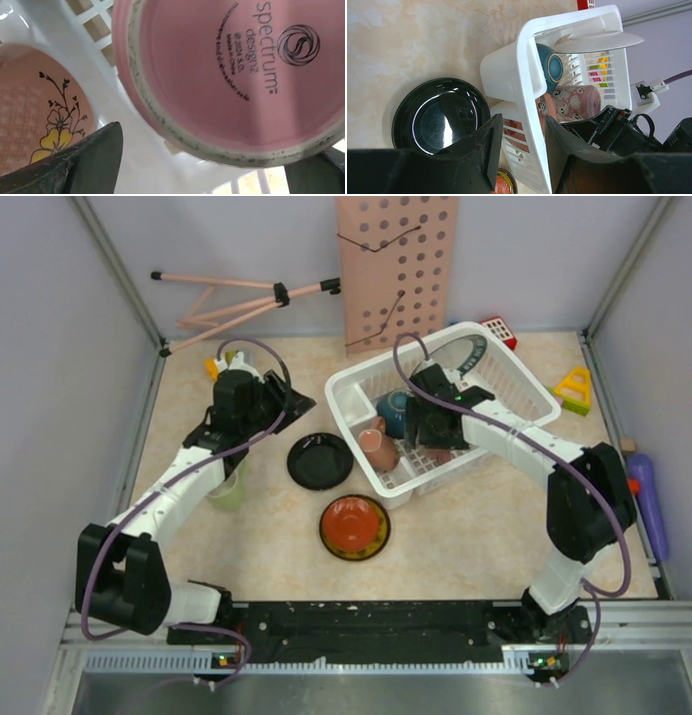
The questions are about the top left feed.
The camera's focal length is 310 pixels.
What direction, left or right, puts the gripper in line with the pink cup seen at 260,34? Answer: Right
